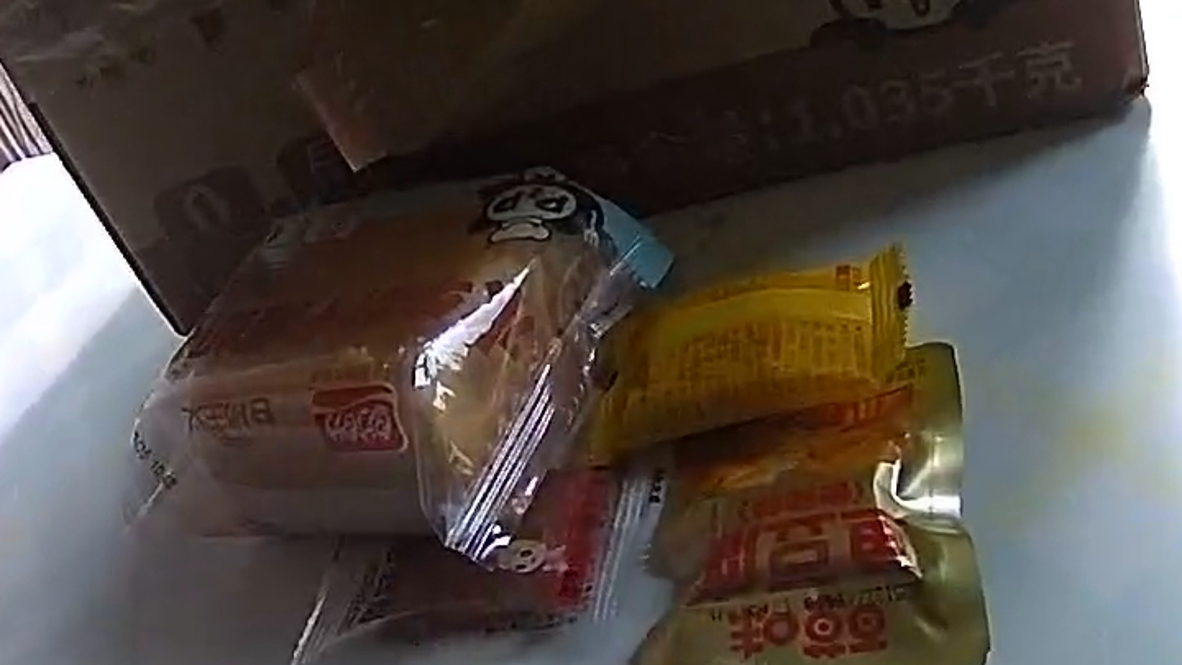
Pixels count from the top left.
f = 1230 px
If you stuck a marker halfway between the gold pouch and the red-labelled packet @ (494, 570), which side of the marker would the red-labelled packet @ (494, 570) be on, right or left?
left
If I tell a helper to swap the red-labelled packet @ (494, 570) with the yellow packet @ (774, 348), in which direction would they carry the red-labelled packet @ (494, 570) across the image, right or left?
right
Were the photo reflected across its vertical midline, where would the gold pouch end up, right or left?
left
